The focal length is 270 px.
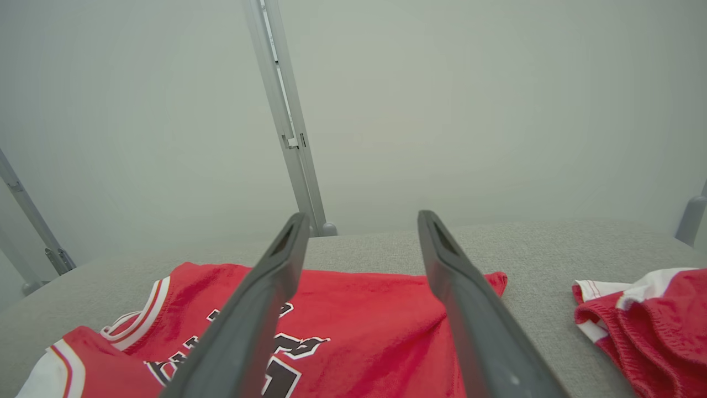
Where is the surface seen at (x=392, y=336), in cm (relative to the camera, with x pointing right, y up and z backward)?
(3.5, -12.0, -23.5)

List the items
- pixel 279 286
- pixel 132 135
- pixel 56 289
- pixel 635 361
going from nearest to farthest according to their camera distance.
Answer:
pixel 279 286
pixel 635 361
pixel 56 289
pixel 132 135

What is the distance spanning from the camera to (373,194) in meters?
0.74

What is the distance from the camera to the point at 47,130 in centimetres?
79.5

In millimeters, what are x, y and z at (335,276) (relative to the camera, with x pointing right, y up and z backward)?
(-20, -92, -321)

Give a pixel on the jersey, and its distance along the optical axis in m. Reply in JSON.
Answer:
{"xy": [359, 326], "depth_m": 0.256}

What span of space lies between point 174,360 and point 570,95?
2.680 ft

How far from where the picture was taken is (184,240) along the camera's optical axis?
0.89 metres

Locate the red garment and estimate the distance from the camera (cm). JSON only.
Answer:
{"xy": [652, 326], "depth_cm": 18.9}

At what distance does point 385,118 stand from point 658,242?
51.6cm

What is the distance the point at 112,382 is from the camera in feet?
0.77

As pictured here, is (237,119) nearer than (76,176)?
Yes

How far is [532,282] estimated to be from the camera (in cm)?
29.8

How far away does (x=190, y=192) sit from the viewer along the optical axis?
818mm

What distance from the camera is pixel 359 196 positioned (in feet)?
2.45

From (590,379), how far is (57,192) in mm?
1388

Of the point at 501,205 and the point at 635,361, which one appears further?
the point at 501,205

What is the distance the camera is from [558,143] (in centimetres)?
62.0

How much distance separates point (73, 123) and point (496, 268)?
3.745 feet
